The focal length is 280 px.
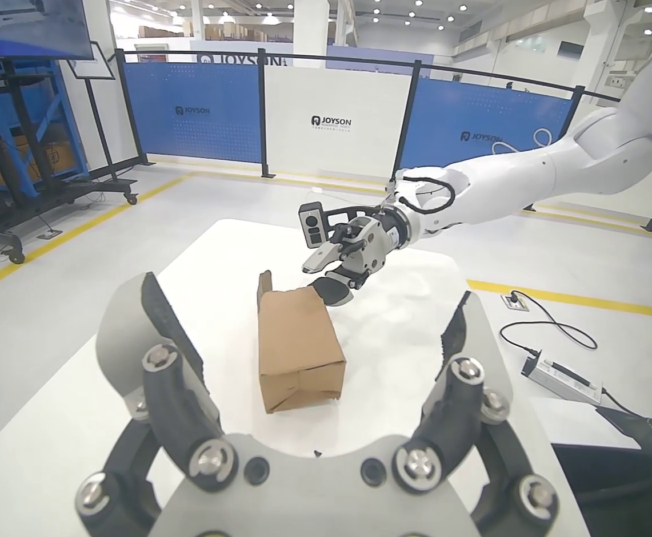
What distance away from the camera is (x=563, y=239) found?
2333 millimetres

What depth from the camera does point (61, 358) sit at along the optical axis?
38.24 inches

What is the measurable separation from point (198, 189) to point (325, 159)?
134.0cm

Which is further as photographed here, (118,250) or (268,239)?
(118,250)

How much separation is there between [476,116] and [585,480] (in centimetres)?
289.6

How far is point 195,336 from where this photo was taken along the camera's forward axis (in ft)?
1.234

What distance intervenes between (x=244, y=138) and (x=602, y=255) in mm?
3470

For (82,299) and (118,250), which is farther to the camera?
(118,250)

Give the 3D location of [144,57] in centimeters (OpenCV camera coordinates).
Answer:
(-200.9, -235.1, 289.3)

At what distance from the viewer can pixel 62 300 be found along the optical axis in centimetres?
123.3

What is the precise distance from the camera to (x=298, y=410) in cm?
30.6

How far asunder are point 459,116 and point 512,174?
108.66 inches

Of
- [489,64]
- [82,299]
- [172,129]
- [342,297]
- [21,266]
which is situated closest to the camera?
[342,297]

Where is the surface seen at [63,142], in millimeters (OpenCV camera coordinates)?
(-2267, -1094, 2184)

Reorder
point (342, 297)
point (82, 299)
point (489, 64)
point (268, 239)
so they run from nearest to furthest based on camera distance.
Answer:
point (342, 297), point (268, 239), point (82, 299), point (489, 64)

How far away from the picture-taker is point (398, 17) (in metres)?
5.158

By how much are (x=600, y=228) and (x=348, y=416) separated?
3582mm

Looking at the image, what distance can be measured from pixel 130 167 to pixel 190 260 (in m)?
3.392

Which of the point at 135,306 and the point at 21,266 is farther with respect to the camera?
the point at 21,266

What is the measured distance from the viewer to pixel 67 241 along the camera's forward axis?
5.485ft

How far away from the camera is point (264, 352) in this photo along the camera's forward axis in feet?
0.867

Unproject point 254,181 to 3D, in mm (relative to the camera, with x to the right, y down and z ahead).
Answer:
(-774, -940, 2966)

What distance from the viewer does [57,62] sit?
187.2 centimetres
